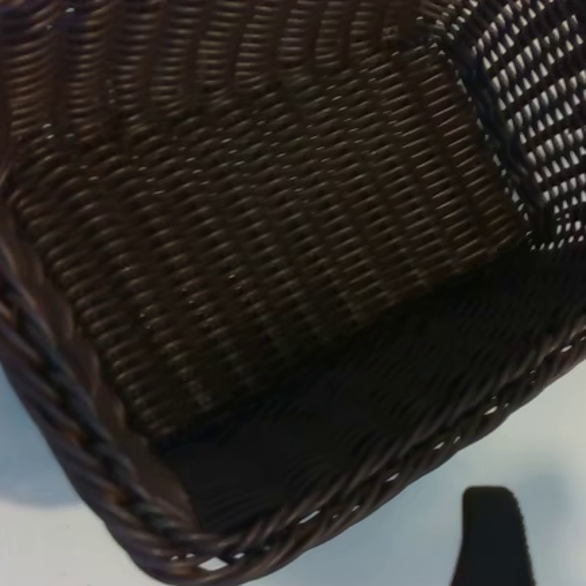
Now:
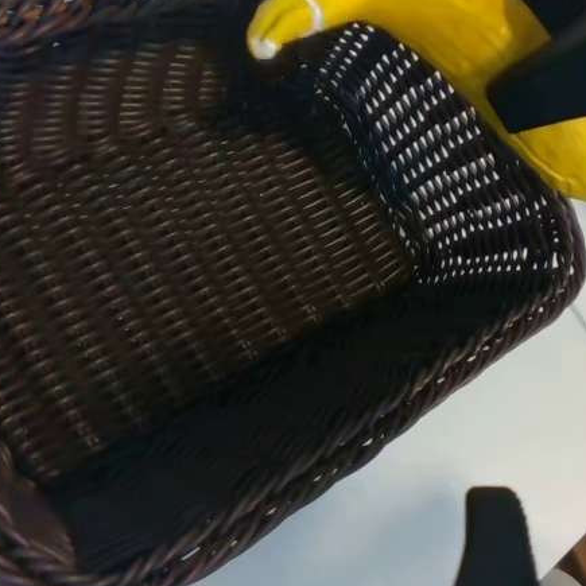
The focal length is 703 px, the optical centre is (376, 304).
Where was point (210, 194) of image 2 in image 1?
[322, 151]
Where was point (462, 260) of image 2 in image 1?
[581, 225]
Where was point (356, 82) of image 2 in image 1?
[475, 34]
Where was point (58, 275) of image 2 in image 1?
[172, 230]
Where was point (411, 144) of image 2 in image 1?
[531, 101]
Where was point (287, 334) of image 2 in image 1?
[396, 299]
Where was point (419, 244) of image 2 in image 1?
[533, 208]
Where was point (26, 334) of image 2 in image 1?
[140, 289]
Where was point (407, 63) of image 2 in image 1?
[532, 13]
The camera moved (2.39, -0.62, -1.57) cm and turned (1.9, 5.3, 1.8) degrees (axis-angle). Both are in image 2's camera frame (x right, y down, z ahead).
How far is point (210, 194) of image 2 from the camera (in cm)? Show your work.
In image 1: (322, 151)
Lens distortion: small
With the camera's turn undone = (322, 151) rotated by (-1.9, -5.3, -1.8) degrees = (252, 176)
Parallax in x = 252 − 210 = 42 px
Pixels from centre = 252 − 376 = -124 px
Depth = (focal length × move right − pixels from centre × move ahead) ÷ parallax = (703 × 2.39 − (-124) × (-1.57)) ÷ 42 = (1680.17 − 194.68) ÷ 42 = 1485.49 ÷ 42 = 35.4 cm
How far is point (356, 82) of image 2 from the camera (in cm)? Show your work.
In image 1: (475, 34)
Lens distortion: small
With the camera's turn undone = (475, 34) rotated by (-1.9, -5.3, -1.8) degrees = (401, 61)
Parallax in x = 401 − 356 = 45 px
Pixels from centre = 401 − 376 = 25 px
Depth = (focal length × move right − pixels from centre × move ahead) ÷ parallax = (703 × 2.39 − 25 × (-1.57)) ÷ 45 = (1680.17 − (-39.25)) ÷ 45 = 1719.42 ÷ 45 = 38.2 cm
